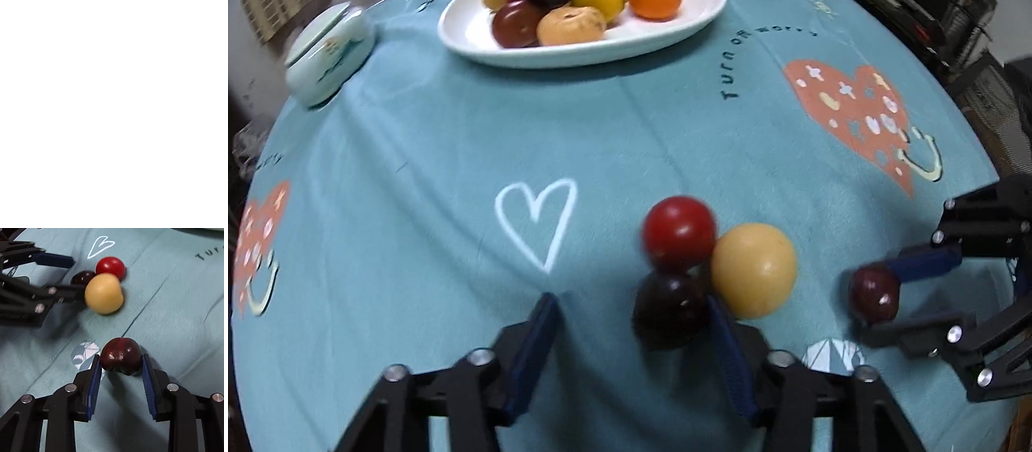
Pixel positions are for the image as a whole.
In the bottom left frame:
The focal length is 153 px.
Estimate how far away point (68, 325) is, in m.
0.164
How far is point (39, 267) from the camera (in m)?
0.232
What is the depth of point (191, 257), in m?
0.158
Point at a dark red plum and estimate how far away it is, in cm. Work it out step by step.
Pixel: (121, 357)
Edge pixels: (101, 351), (142, 359)
Apparent span = √((142 - 101)² + (359 - 351)²) = 42 px
Actual span ≈ 3.1 cm
Depth = focal length × actual span / apparent span = 153 × 3.1 / 42 = 11.3 cm
